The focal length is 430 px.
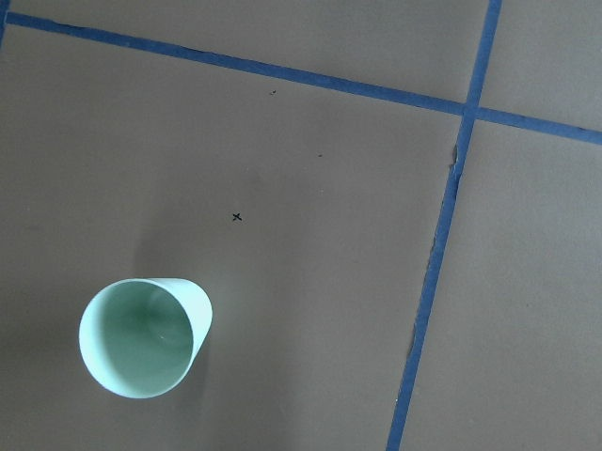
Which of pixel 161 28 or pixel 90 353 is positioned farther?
pixel 161 28

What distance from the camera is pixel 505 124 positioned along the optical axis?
34.4 cm

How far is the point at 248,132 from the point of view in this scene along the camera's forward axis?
354mm

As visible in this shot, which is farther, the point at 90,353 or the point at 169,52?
the point at 169,52

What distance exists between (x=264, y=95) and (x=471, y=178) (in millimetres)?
179

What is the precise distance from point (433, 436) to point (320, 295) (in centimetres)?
14.5

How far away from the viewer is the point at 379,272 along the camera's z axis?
35.0cm

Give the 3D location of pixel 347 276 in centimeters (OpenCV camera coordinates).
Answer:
(3.7, 4.3, 35.1)

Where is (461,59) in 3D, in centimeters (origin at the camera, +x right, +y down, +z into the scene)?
(12.6, -13.1, 34.6)

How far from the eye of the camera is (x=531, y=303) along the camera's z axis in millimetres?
344

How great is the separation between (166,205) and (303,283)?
0.425 ft

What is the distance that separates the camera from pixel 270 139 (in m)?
0.353

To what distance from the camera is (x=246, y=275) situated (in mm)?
355

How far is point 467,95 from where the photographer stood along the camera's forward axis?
1.133 feet

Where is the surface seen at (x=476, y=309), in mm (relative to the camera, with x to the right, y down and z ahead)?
(139, 68, 346)

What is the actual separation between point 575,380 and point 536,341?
43 millimetres

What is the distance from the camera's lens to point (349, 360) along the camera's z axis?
35.2cm

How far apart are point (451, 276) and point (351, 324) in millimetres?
89

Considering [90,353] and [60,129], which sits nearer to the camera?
[90,353]

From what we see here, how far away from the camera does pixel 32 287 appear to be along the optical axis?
364 millimetres

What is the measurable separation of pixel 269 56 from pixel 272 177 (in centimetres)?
9.8
